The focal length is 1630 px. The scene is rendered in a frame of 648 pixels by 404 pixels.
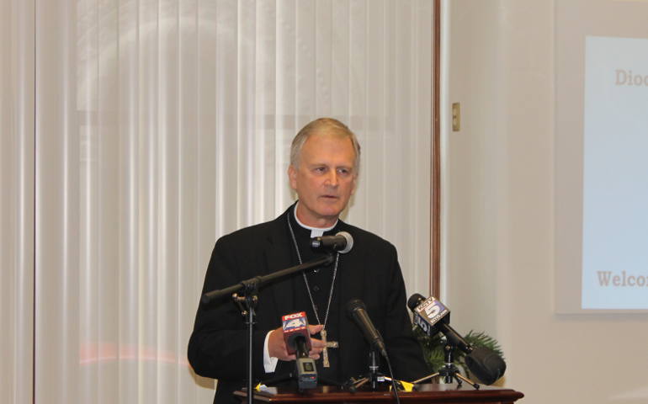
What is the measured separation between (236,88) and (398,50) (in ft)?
3.68

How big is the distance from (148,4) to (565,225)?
9.15 feet

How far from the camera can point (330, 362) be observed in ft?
21.5

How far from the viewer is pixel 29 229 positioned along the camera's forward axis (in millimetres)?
9258

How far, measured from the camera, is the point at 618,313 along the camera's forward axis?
9.70 m

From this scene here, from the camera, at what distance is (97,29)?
948 cm

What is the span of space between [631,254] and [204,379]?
266cm

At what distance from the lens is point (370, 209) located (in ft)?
33.5

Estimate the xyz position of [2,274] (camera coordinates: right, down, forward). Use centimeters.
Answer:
(-182, 41, 918)

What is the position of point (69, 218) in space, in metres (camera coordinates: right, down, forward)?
(-1.47, 0.09, 9.37)

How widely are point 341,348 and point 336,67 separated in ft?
12.5

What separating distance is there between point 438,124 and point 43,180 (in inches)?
103

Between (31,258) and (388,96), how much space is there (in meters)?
2.50

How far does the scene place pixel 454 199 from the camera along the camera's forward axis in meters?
10.4

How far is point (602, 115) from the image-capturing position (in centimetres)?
974

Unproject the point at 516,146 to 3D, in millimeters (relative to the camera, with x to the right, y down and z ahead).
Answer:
(1131, -324, 9570)

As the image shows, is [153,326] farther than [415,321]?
Yes

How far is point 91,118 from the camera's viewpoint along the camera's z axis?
949 centimetres

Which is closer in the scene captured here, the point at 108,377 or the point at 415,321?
the point at 415,321

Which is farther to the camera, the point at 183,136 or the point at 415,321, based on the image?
the point at 183,136

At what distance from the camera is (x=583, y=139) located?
9.68 metres
